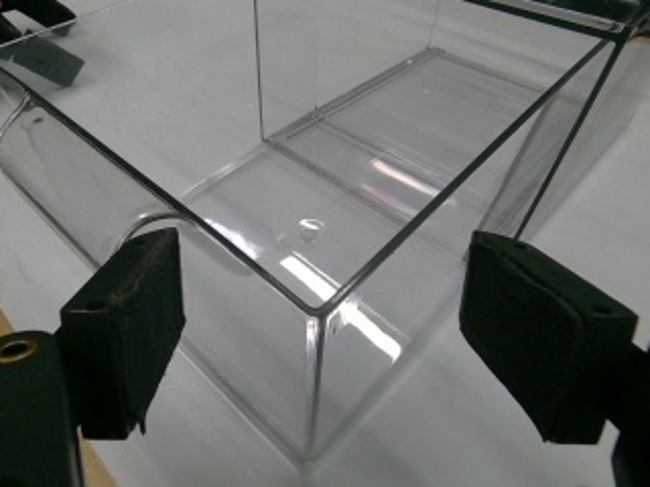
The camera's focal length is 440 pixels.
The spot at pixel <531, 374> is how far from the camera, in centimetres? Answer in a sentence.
From the viewpoint of this photo, the spot at pixel <531, 374> is 8.1 cm away.
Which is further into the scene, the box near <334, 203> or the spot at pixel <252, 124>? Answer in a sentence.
Between the box near <334, 203> and the spot at pixel <252, 124>, the one lying at greater depth is the spot at pixel <252, 124>.
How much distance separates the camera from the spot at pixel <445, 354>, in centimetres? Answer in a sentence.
The camera sees the spot at pixel <445, 354> at a depth of 18.2 cm.
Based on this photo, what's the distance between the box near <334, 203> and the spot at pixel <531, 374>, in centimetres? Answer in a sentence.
The straight-line distance between the box near <334, 203> and the spot at pixel <531, 374> is 16.6 cm.
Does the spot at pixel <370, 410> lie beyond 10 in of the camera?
nope
